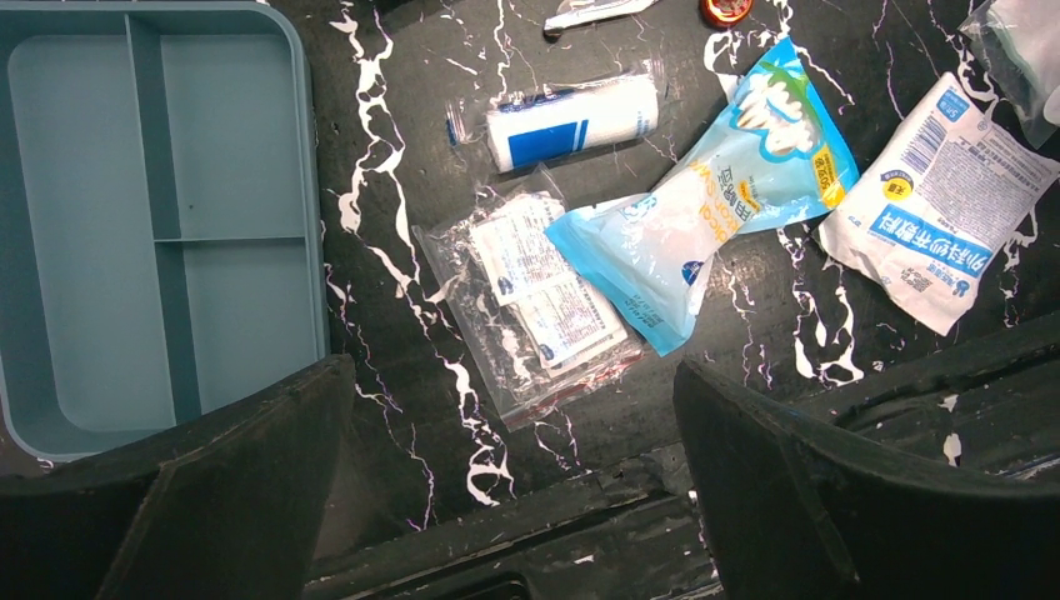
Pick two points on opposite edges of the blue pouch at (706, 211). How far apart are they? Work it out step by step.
Physical size ≈ 15.6 cm
Endpoints: (604, 294), (828, 114)
Size in the image = √((828 − 604)² + (294 − 114)²) = 287 px
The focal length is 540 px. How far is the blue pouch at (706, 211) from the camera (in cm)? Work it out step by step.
Distance from the camera = focal length × physical size ÷ size in the image = 540 × 15.6 ÷ 287 = 29.4 cm
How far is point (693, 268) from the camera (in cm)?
26.5
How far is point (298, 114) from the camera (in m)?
0.252
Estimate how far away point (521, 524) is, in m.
0.322
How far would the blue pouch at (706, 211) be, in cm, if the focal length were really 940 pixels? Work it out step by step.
Distance from the camera = focal length × physical size ÷ size in the image = 940 × 15.6 ÷ 287 = 51.1 cm
